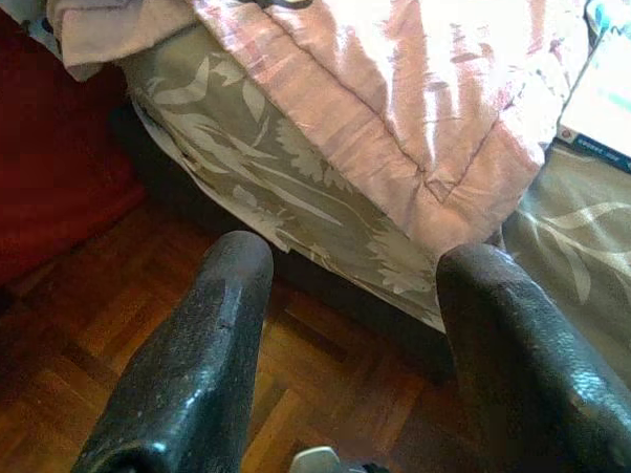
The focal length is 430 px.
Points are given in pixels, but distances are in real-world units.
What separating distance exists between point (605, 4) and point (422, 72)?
0.219 metres

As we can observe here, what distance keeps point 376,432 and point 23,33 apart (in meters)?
0.695

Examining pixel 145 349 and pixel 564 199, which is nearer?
pixel 145 349

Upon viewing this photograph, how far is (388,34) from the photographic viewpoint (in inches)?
13.65

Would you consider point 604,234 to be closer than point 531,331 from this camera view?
No

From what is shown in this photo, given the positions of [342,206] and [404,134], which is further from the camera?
[342,206]

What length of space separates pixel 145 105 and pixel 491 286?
506 mm

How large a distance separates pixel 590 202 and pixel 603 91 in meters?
0.103

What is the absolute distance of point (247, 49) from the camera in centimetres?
36.6

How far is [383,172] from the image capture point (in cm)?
34.0

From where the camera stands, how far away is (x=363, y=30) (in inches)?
13.64

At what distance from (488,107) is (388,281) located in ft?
0.721

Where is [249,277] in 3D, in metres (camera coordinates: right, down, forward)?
(-0.012, 0.008, 0.081)

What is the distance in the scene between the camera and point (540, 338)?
0.202 ft

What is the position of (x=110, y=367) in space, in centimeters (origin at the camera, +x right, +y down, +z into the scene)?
(-31.3, 20.1, 64.8)

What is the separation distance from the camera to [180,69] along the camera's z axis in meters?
0.407

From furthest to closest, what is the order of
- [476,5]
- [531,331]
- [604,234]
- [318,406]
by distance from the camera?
[318,406], [476,5], [604,234], [531,331]

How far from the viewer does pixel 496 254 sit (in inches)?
3.58

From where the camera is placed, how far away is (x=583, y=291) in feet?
1.100

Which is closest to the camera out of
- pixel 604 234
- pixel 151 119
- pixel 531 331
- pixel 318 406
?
pixel 531 331

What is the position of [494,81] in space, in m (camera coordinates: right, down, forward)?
(0.140, -0.121, 0.321)

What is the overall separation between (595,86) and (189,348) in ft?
1.338

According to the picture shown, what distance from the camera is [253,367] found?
8.2 centimetres
